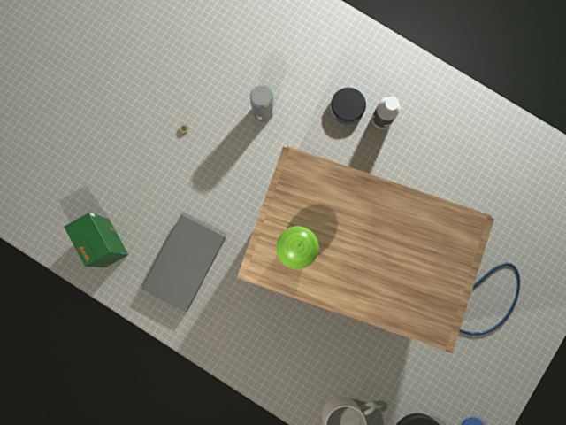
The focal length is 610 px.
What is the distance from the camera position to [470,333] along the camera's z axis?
1436 mm

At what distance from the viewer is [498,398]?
1427 mm

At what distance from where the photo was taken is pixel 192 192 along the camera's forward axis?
1.477m

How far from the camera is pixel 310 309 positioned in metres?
1.448

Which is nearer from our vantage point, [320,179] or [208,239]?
[320,179]

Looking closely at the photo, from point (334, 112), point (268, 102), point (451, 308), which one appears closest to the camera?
point (451, 308)

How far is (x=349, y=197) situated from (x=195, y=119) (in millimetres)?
596

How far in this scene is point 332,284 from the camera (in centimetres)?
102.6

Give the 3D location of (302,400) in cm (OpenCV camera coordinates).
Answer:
(4.4, 44.0, 142.6)

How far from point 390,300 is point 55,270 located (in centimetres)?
84.5

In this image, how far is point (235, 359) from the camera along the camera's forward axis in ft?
4.711

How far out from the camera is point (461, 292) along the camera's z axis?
3.362 ft

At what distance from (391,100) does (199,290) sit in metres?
0.627

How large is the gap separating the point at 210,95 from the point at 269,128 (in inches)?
6.57

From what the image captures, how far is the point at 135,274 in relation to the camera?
145.6 cm

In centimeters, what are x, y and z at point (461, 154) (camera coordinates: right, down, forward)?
(43.5, -14.1, 148.7)

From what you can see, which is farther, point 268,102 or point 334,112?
point 334,112
